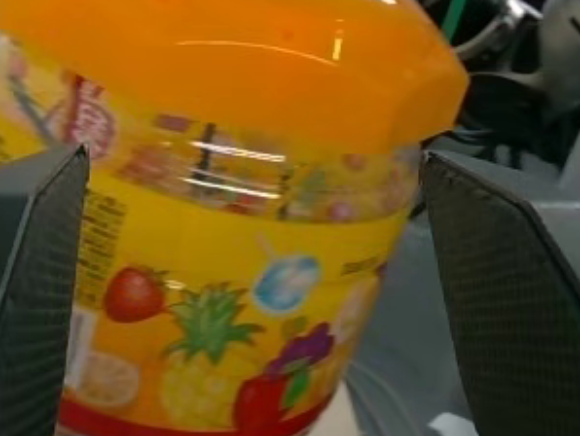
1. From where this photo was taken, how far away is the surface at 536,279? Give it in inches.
I'd say 3.0 inches.
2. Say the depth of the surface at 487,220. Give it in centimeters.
Roughly 8.7 centimeters from the viewpoint.
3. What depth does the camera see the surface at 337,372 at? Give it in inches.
It's about 9.2 inches away.
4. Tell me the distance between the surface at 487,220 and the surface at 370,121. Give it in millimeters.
It's about 95 millimeters.
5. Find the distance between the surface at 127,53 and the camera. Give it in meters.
About 0.162 meters from the camera.
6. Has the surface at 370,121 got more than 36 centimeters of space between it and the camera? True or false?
false
